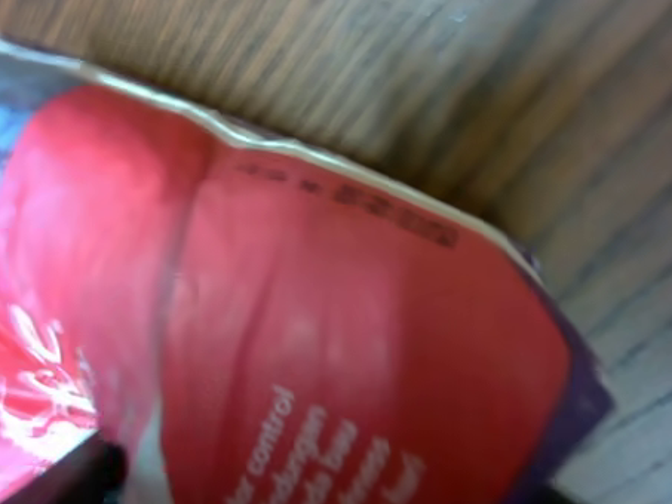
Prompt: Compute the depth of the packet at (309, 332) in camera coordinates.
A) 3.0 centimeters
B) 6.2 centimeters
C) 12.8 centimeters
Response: B

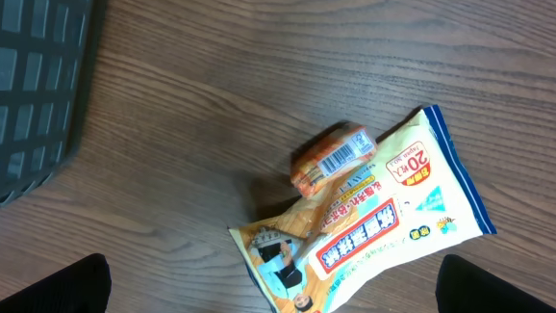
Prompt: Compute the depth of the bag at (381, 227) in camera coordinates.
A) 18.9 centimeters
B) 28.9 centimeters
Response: B

